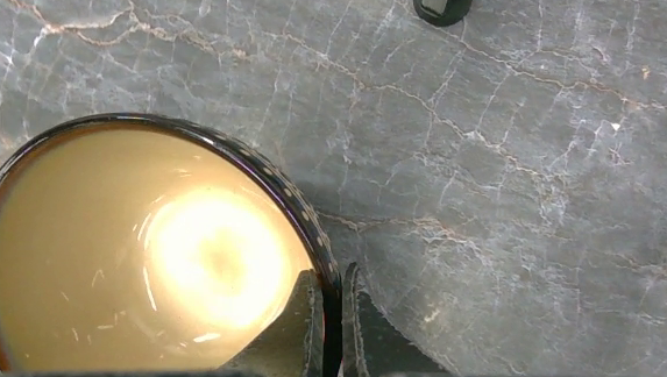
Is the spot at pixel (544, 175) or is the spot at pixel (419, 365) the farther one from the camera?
spot at pixel (544, 175)
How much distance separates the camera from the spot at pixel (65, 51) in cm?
21.9
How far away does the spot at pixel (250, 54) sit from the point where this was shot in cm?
21.1
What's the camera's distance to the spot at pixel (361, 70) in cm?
20.7
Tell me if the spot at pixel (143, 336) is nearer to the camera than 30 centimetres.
Yes.
